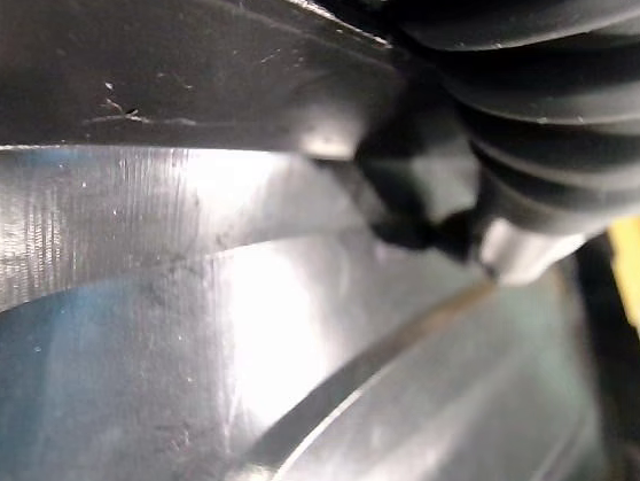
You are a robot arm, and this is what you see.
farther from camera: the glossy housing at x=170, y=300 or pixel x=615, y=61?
the glossy housing at x=170, y=300
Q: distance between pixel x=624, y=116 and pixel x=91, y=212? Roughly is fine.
10cm
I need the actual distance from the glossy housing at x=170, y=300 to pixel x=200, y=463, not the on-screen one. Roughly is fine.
3cm
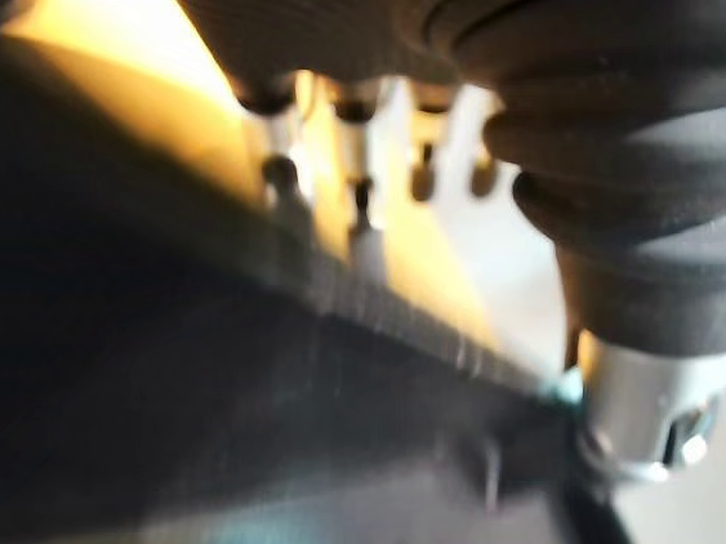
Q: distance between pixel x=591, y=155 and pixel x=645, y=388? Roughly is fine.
7cm
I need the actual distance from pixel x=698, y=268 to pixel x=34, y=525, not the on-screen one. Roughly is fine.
16cm
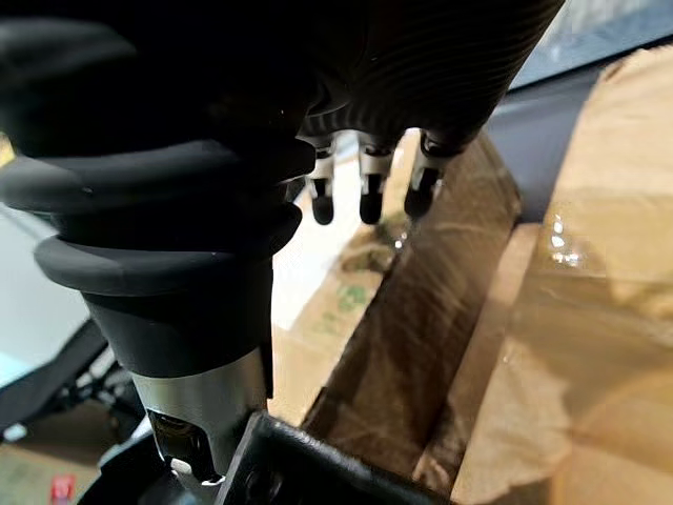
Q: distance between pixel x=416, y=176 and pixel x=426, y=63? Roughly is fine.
8cm
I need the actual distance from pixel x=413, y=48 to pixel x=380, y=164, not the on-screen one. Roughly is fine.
8cm
